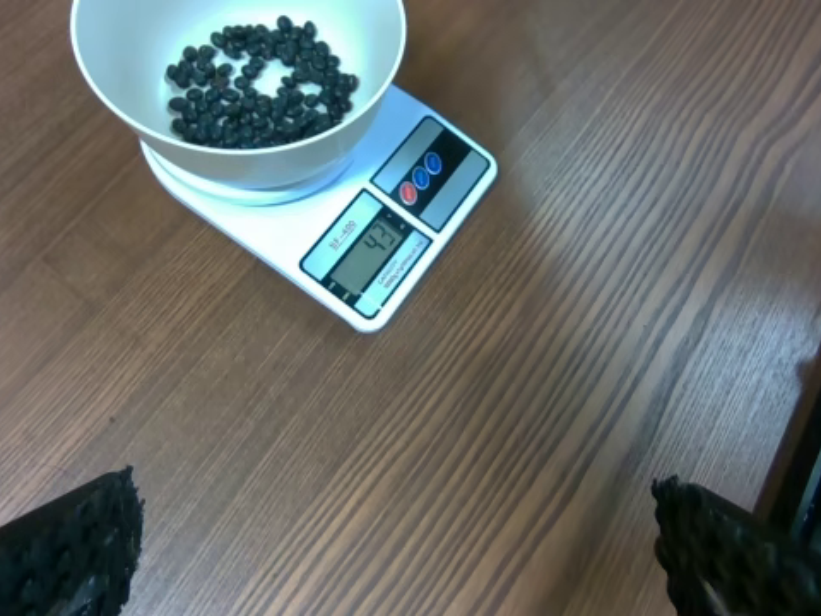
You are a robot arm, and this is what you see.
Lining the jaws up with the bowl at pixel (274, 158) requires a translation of 6.4 cm to the left and 2.1 cm up.
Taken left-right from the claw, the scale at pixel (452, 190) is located 2.8 cm to the right.
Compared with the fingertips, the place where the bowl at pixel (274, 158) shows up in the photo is higher.
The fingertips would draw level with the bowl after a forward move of 19.8 cm.
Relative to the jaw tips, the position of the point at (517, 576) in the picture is lower.
